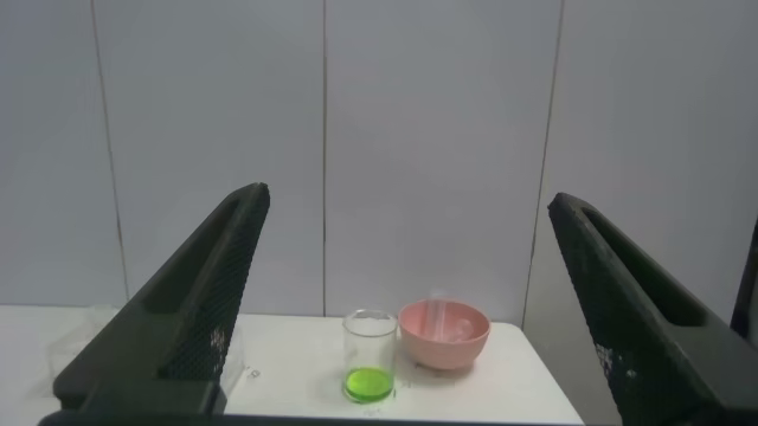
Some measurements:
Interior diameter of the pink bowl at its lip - 14.0 cm
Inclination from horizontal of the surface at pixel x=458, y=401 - 0 deg
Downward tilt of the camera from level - 13 deg
